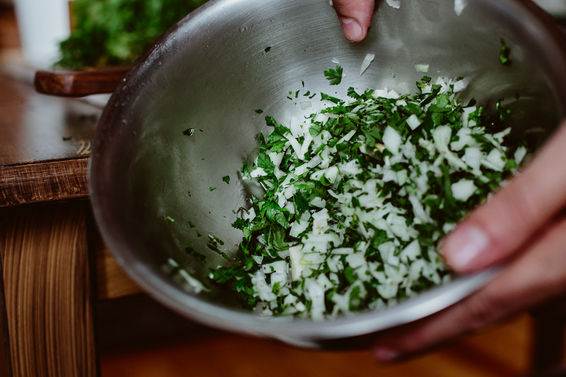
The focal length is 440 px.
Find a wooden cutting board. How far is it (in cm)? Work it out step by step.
Location: (79, 80)
Edge pixels: (34, 84), (122, 77)
Size in the image = sqrt((122 - 34)^2 + (84 - 77)^2) = 88 px
Real size: about 6.5 cm
Distance = focal length * real size / size in the image = 440 * 6.5 / 88 = 32.5 cm
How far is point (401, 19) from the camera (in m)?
0.243
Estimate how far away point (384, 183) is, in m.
0.206
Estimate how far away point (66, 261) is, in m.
0.267
